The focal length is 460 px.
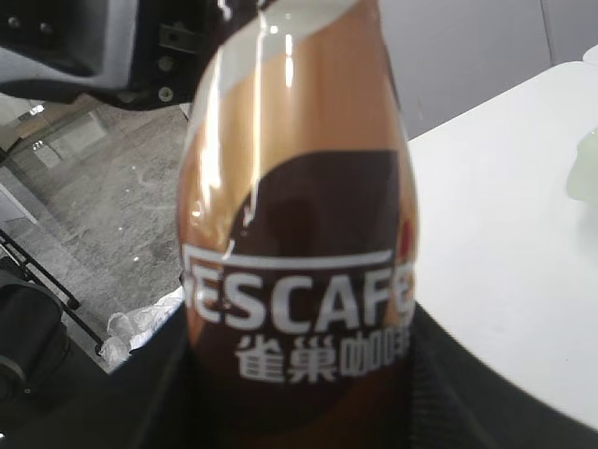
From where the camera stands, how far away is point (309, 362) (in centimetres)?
8.4

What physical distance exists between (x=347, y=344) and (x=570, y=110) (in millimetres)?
598

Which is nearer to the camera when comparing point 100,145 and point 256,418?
point 256,418

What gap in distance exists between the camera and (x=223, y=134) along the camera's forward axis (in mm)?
84

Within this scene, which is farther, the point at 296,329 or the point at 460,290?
the point at 460,290

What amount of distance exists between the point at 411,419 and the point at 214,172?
6.4 centimetres

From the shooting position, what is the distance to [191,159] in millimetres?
89

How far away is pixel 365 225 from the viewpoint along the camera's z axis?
84 mm

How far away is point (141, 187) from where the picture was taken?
12.686 feet

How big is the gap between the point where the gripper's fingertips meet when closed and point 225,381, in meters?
0.037

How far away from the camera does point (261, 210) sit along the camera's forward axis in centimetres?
8.2

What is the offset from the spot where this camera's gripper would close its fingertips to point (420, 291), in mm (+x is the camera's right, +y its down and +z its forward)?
(120, 59, 337)

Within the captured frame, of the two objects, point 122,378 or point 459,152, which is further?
point 459,152

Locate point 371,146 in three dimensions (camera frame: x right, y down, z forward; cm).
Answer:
(1.3, -1.1, 8.4)

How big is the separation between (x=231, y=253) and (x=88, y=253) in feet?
11.878

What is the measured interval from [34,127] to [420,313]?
5.527m

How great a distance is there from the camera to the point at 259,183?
0.082 m

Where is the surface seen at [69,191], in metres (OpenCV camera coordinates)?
(-2.249, -0.153, 4.499)

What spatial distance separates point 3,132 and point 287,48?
5514mm

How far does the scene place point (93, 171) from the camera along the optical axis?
4.560 meters

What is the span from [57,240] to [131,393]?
4.237 metres

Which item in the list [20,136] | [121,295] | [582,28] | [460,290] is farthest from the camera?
[20,136]

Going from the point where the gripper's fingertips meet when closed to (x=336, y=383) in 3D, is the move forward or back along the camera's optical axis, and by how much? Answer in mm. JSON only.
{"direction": "back", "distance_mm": 36}

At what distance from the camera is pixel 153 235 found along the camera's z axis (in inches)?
118.55

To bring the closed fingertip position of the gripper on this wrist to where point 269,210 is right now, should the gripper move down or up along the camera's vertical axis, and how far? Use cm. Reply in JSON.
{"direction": "up", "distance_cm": 2.5}

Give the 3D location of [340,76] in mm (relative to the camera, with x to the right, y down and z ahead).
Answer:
(7, -23, 82)

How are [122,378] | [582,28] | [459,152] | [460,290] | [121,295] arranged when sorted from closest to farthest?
1. [122,378]
2. [460,290]
3. [459,152]
4. [582,28]
5. [121,295]
